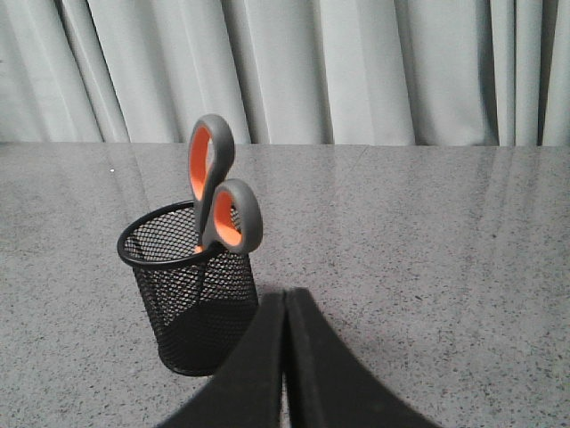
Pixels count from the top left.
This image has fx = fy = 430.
<question>Tell me if the spot at pixel (232,272) is farther away than the spot at pixel (256,111).</question>
<answer>No.</answer>
<question>How far off is the spot at pixel (232,272) from the spot at pixel (68,323)?</question>
<answer>188 millimeters.</answer>
<question>So how far away from us is the spot at pixel (68,323) in this picture?</question>
<answer>377 millimeters.</answer>
<question>Can you estimate how far the spot at pixel (256,111) is from the spot at pixel (349,141)?</question>
<answer>187 millimeters.</answer>
<question>The spot at pixel (4,345) is less than 500 millimeters from camera, true?</question>
<answer>Yes.</answer>
<question>Checking: how far is the spot at pixel (31,385) from my camera right now?</question>
<answer>316 millimeters.</answer>
<question>Estimate the distance from the camera to the spot at pixel (349,141).</question>
<answer>720 millimeters.</answer>
